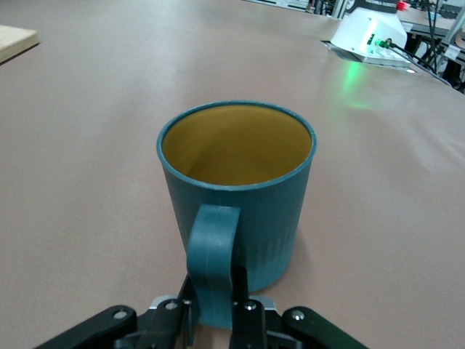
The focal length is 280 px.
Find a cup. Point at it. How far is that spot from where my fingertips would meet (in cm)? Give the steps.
Where the fingertips would meet: at (217, 284), depth ≈ 16.4 cm
Cup: at (236, 158), depth ≈ 18.7 cm
Ahead = object depth − fingertip depth = 18.7 − 16.4 = 2.3 cm
Right of the fingertips ≈ 1.2 cm
Down from the fingertips ≈ -7.5 cm
Straight-line distance = √(ahead² + right² + down²) = √(2.3² + 1.2² + (-7.5)²) = 7.9 cm
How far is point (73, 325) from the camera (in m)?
0.152
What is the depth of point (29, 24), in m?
0.543
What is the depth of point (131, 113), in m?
0.339
